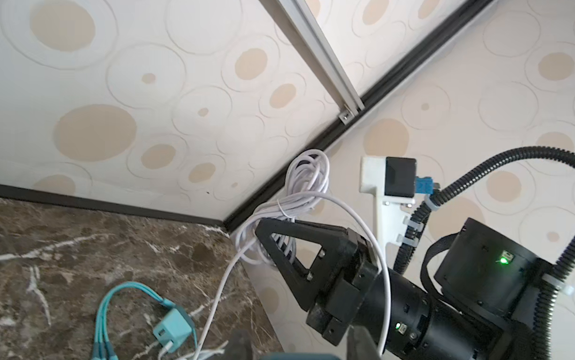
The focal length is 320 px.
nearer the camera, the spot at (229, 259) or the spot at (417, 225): the spot at (417, 225)
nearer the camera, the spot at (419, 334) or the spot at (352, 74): the spot at (419, 334)
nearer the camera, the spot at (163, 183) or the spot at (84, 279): the spot at (84, 279)
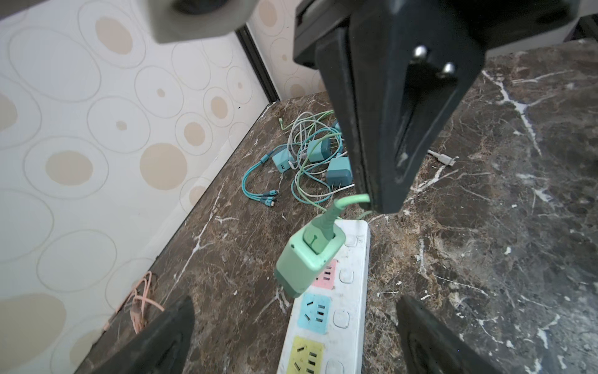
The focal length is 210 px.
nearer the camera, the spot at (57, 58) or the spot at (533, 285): the spot at (533, 285)
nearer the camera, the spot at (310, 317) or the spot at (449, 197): the spot at (310, 317)
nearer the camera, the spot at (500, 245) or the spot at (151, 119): the spot at (500, 245)
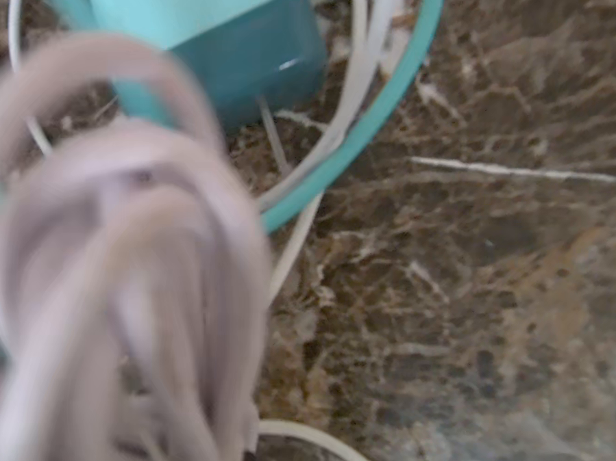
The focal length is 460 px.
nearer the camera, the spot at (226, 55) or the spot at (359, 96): the spot at (226, 55)
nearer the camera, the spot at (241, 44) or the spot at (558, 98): the spot at (241, 44)
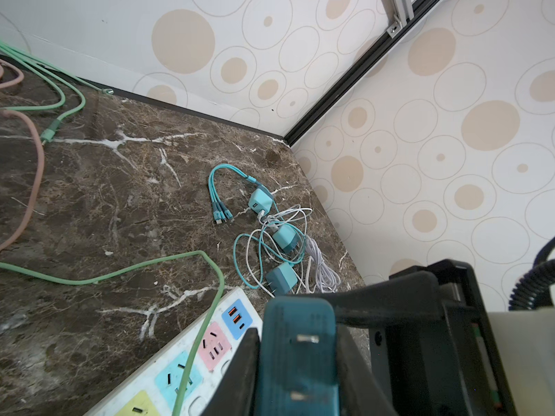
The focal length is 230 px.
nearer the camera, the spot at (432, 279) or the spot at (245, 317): the spot at (432, 279)
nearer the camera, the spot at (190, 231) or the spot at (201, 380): the spot at (201, 380)
